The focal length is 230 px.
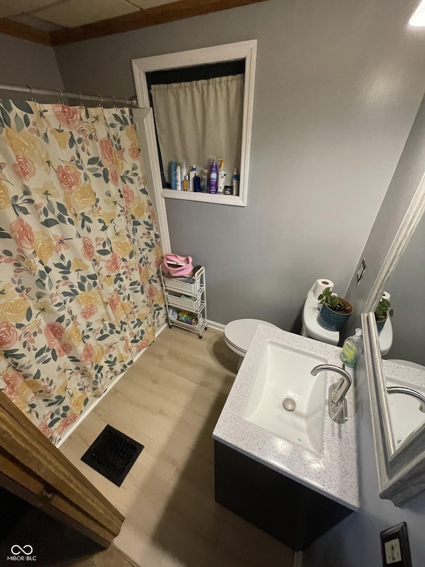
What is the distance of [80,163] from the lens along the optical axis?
129cm

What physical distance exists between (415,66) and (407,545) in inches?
61.1

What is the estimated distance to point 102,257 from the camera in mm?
1493

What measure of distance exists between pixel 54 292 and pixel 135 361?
3.17 feet

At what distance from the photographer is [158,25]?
49.7 inches

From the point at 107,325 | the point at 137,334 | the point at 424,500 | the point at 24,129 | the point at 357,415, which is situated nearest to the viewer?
the point at 424,500

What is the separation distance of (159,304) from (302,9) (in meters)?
2.01

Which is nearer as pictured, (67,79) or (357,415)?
(357,415)

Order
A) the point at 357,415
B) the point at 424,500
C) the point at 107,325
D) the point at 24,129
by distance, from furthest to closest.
1. the point at 107,325
2. the point at 24,129
3. the point at 357,415
4. the point at 424,500

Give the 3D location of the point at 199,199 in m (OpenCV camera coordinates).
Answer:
(-0.09, -0.61, 1.67)

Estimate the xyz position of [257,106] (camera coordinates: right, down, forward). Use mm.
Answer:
(247, -978, 1264)

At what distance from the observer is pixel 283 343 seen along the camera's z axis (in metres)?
1.09

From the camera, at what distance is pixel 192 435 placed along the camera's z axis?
1.49m

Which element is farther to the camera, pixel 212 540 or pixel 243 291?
pixel 243 291

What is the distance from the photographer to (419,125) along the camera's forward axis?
0.93 metres

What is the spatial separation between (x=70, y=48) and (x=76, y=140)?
863mm

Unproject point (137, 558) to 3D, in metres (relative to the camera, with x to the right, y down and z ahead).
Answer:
(-0.35, 1.29, 1.07)

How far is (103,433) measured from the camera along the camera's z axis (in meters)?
1.50

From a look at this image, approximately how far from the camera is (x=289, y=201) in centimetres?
143

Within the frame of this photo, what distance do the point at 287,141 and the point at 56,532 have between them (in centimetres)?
235

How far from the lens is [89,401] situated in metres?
1.63

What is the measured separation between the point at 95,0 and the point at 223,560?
270cm

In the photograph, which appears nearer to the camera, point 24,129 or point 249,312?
point 24,129
